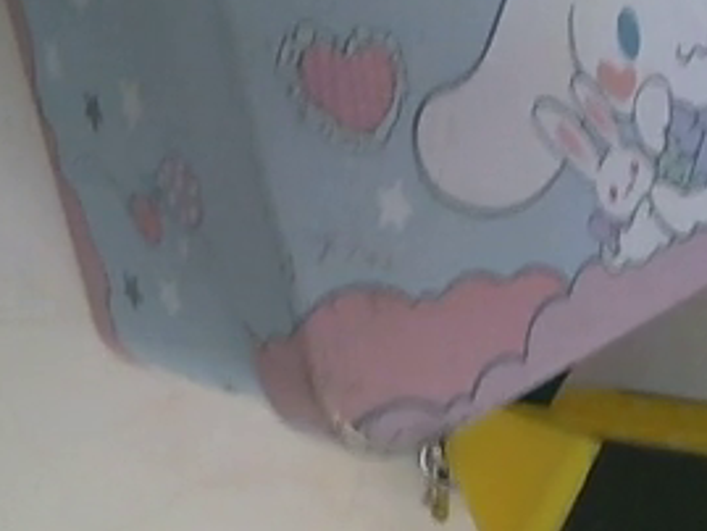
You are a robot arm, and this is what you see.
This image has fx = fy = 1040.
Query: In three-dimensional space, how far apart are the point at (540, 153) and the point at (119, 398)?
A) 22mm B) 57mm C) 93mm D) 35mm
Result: C
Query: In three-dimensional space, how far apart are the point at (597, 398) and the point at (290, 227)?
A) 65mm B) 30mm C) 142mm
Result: C
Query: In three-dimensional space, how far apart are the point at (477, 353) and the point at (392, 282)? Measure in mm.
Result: 18mm
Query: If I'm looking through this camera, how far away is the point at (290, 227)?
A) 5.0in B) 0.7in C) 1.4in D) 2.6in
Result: A
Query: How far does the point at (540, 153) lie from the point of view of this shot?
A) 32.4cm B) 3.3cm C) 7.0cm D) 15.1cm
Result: D
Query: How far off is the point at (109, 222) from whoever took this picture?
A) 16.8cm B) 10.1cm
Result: A
